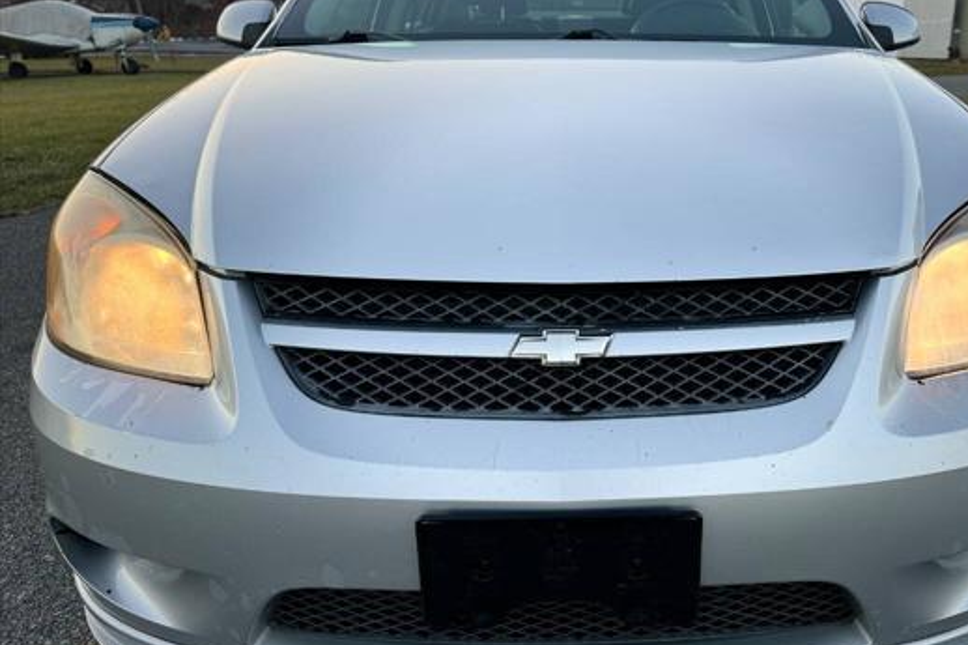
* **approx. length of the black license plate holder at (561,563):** 0.33 m
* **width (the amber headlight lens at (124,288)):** 0.29 m
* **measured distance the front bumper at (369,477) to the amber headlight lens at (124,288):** 0.45 m
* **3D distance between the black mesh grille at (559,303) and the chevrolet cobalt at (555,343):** 0.05 m
